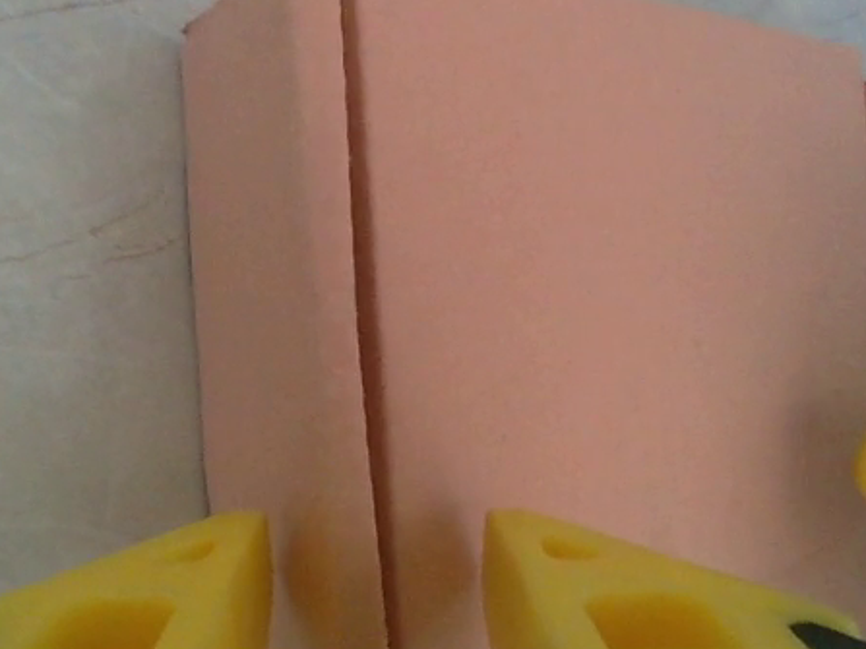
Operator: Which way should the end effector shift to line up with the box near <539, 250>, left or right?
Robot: Right
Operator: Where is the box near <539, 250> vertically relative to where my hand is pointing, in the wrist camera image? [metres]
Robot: Up 0.027 meters
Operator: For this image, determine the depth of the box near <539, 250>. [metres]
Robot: Roughly 0.106 meters
